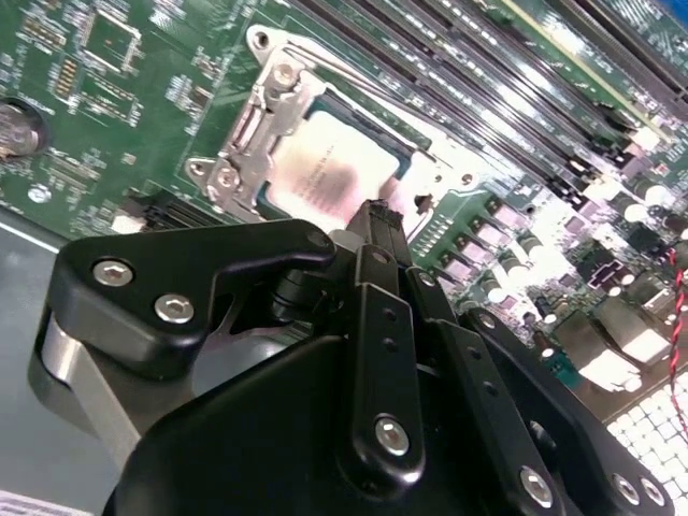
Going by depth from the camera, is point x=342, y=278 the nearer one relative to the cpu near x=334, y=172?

yes

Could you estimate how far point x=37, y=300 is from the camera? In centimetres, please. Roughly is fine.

about 16cm

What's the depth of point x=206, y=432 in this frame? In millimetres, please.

about 60mm

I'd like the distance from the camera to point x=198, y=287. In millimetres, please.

about 81mm

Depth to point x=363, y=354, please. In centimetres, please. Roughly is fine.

about 8cm

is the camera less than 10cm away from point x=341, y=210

no

